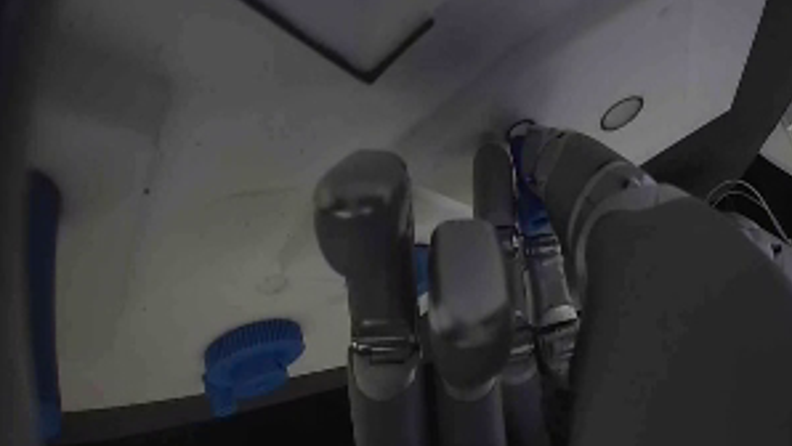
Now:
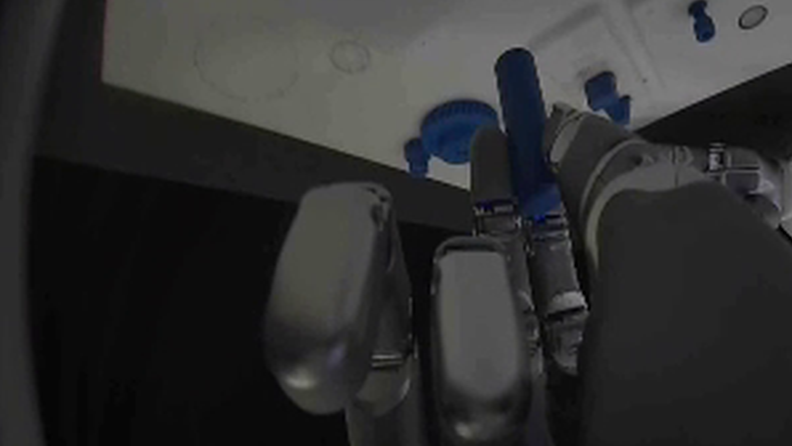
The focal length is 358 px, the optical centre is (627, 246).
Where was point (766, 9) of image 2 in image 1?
[642, 98]
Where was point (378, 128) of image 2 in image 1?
[163, 377]
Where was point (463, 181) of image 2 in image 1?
[303, 367]
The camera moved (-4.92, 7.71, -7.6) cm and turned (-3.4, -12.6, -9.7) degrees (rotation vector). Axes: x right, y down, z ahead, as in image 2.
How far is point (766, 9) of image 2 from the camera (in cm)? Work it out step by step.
Same point in image 1: (642, 98)
Lens distortion: too large to triangulate
Estimated depth ≈ 22.3 cm
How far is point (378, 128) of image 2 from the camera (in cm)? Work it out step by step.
Same point in image 1: (163, 377)
Lens distortion: too large to triangulate
Estimated depth ≈ 21.5 cm
